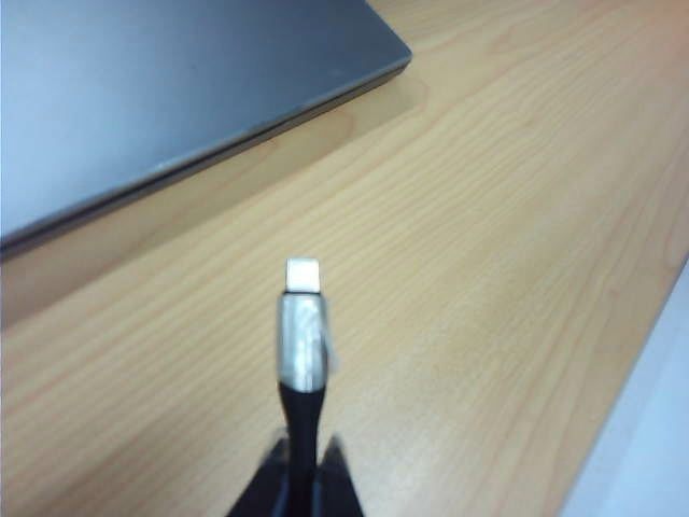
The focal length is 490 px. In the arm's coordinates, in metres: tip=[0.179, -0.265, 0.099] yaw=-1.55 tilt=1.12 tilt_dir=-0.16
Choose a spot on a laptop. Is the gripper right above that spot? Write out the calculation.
Laptop: at (130, 94)
Spot straight below the gripper: (305, 455)
Error right in the picture ≈ -0.063 m
Error up in the picture ≈ 0.127 m
Picture right, in the arm's axes = (cos(yaw), sin(yaw)) = (cos(-1.55), sin(-1.55)) = (0.021, -1.000)
Picture up, in the arm's axes = (-sin(yaw), cos(yaw)) = (1.000, 0.021)
Move = error right × picture right + error up × picture up = -0.063 × (0.021, -1.000) + 0.127 × (1.000, 0.021) = (0.126, 0.066) m
Target = tip + move = (0.179, -0.265) + (0.126, 0.066) = (0.305, -0.199) m
Distance to move = √(0.126² + 0.066²) = 0.142 m
Lined up (within 0.02 m)? 0.142 ≥ 0.02, so no
